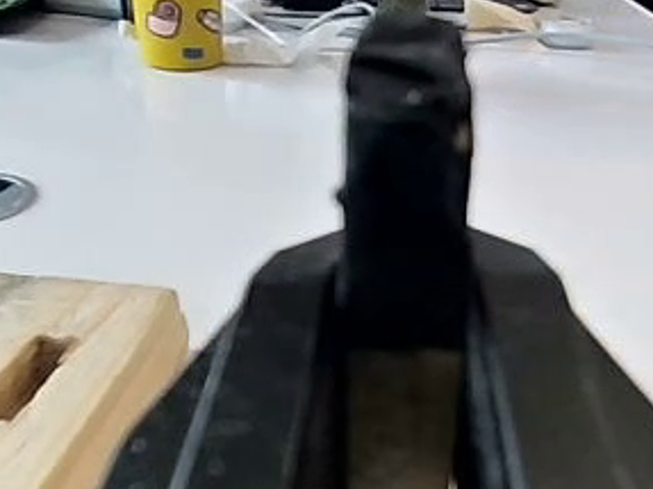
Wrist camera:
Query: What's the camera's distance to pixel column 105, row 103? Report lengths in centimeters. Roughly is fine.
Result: Around 43 centimeters
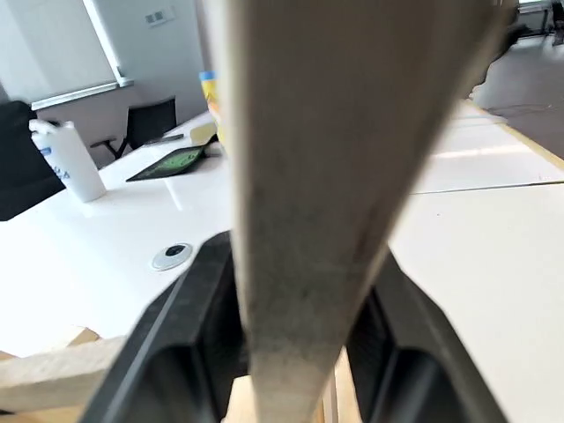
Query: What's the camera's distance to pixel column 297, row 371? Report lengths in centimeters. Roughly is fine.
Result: Around 7 centimeters
